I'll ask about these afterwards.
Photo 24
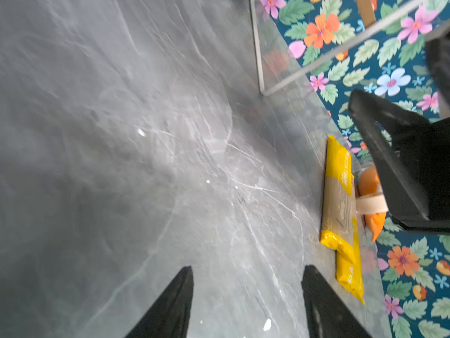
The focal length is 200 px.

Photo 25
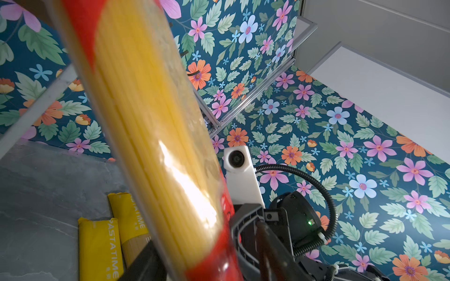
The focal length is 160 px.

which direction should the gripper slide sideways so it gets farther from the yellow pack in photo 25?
Right
